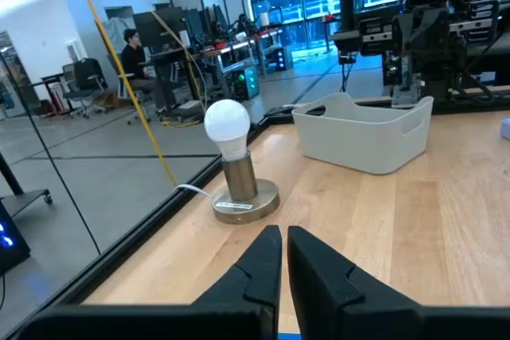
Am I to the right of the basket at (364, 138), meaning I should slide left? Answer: no
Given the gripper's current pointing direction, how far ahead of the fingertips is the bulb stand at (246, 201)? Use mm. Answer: 311
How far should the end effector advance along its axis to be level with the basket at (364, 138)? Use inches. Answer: 14.0
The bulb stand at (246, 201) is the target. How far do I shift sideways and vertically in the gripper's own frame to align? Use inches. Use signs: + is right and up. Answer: -0.8, -4.9
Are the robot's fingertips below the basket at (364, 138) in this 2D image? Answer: yes
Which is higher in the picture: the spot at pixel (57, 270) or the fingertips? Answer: the fingertips
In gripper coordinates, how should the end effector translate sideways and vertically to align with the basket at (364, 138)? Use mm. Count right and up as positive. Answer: 150, -44
